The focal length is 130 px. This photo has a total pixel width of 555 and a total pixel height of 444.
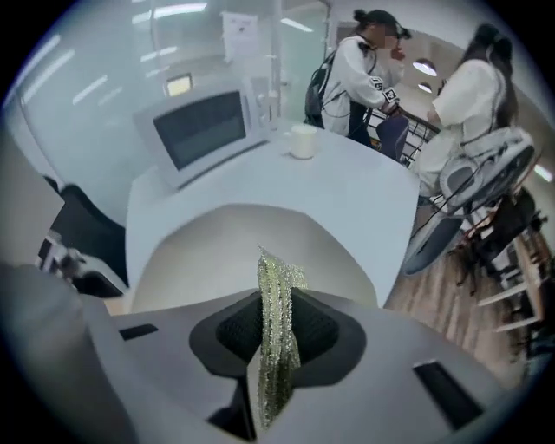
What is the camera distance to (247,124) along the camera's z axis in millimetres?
395

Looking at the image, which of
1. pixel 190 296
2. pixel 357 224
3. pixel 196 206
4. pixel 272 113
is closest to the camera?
pixel 190 296

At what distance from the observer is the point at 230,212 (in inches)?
7.70

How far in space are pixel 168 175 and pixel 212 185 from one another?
0.14 meters

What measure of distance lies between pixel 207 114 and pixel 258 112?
0.593 feet

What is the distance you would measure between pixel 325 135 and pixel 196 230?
66.0 centimetres

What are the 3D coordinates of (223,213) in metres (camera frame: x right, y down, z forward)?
(-0.088, -0.014, 0.195)

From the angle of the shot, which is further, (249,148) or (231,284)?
(249,148)

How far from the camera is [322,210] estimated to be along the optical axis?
296 mm

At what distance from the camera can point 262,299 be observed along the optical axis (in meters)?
0.08

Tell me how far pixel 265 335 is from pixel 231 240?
0.16 metres

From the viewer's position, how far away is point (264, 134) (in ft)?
1.54

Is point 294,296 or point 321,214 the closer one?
point 294,296

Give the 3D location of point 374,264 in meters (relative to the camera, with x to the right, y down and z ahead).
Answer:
(0.181, 0.080, 0.215)

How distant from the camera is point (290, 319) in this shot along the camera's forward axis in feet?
0.28

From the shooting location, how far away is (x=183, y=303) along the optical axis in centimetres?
17.3

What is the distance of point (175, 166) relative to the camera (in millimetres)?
313

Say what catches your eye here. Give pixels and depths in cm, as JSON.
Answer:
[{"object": "bowl", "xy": [243, 251], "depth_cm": 22.6}, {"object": "glittery yellow-green scrubber", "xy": [276, 290], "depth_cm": 8.5}]
